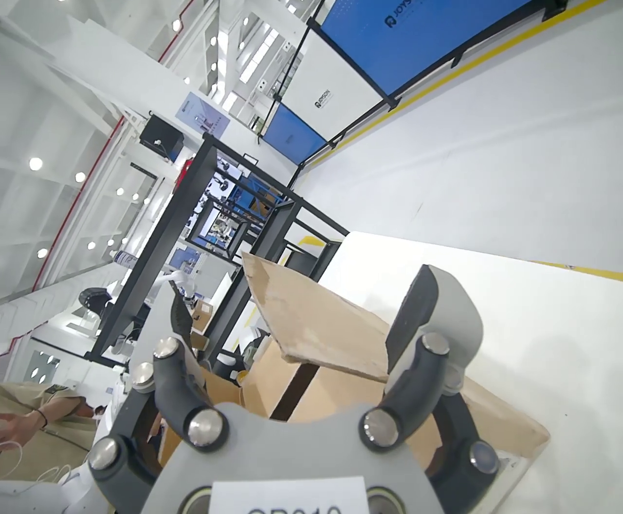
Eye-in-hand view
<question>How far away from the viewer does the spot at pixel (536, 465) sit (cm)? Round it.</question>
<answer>18 cm</answer>
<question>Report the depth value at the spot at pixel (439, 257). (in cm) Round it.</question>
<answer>38 cm</answer>
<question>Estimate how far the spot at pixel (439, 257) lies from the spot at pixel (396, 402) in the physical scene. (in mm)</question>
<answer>377 mm</answer>
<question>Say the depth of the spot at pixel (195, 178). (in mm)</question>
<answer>747 mm</answer>
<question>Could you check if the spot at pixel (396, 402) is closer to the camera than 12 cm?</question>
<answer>yep</answer>
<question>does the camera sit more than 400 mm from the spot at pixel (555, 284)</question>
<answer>nope</answer>
